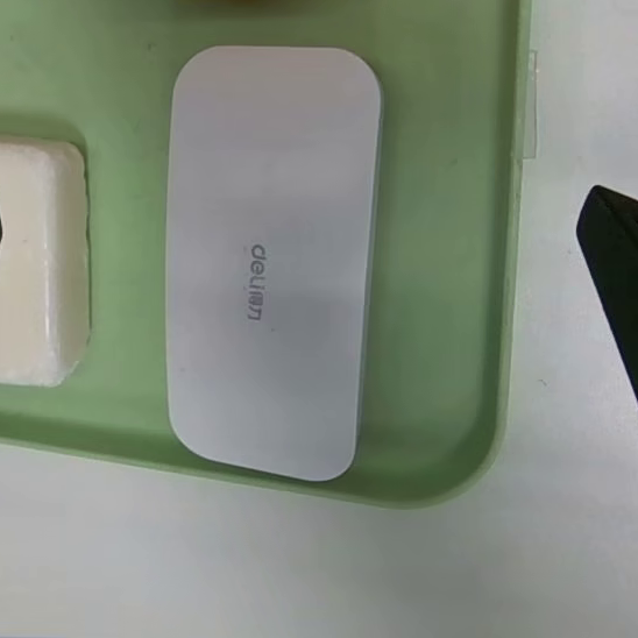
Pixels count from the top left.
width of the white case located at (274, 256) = 6 centimetres
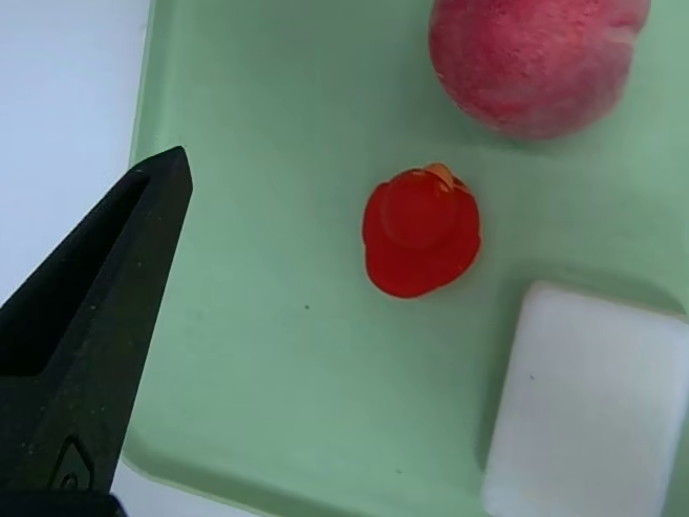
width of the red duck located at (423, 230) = 5 centimetres
